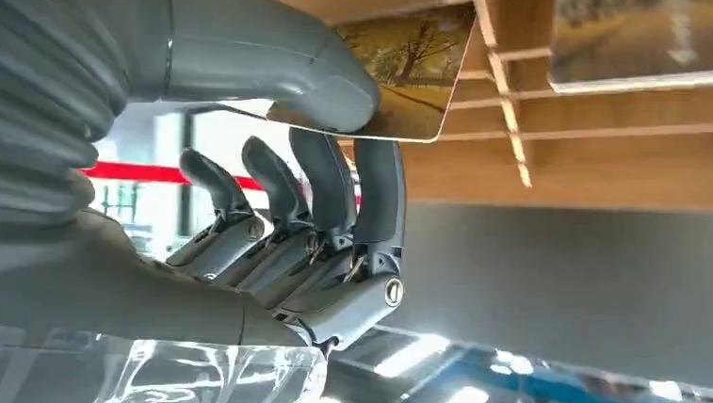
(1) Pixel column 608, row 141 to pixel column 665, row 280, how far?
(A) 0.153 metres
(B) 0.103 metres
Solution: B
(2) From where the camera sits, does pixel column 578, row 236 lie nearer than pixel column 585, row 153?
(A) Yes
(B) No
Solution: B
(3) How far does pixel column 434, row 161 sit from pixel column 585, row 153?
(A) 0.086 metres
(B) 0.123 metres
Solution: A
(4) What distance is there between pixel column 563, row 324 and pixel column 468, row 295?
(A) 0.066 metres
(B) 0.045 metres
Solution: A
